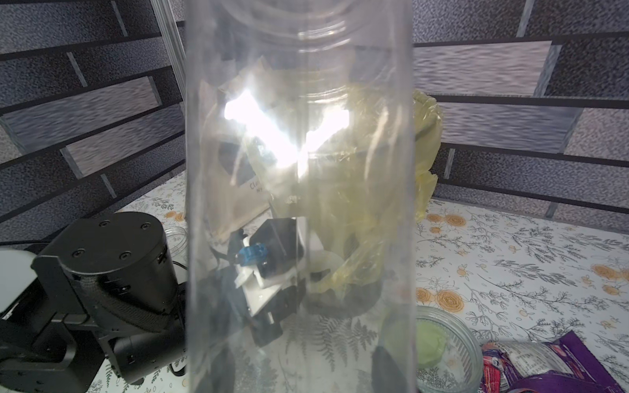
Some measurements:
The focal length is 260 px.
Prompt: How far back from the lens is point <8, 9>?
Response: 510 mm

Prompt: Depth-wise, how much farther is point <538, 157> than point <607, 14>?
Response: 121 mm

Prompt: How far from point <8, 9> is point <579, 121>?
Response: 1107 mm

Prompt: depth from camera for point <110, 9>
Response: 665 mm

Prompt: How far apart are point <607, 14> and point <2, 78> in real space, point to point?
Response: 1084 mm

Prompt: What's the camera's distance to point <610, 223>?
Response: 558 mm

